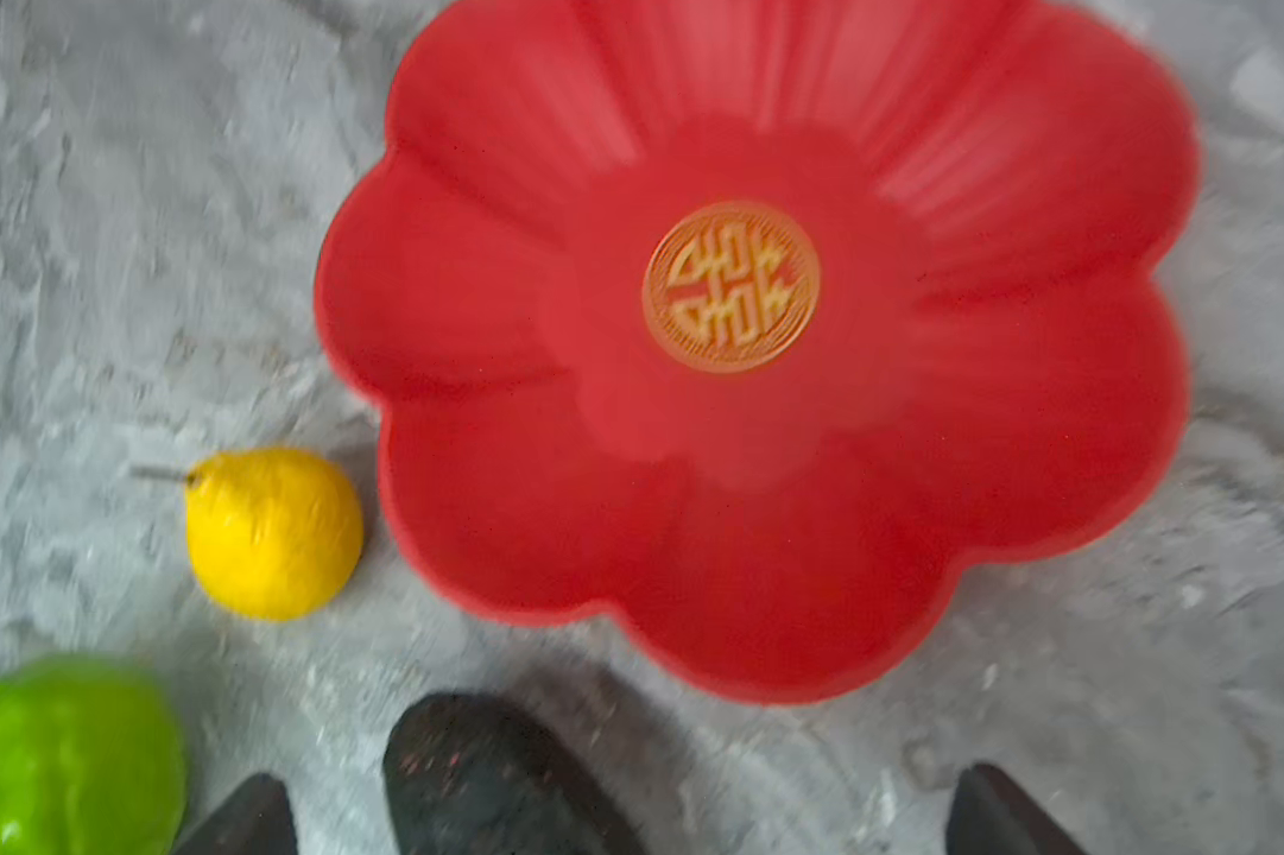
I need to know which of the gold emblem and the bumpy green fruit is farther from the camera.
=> The gold emblem is further.
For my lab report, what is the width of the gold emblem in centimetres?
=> Looks like 6.1cm.
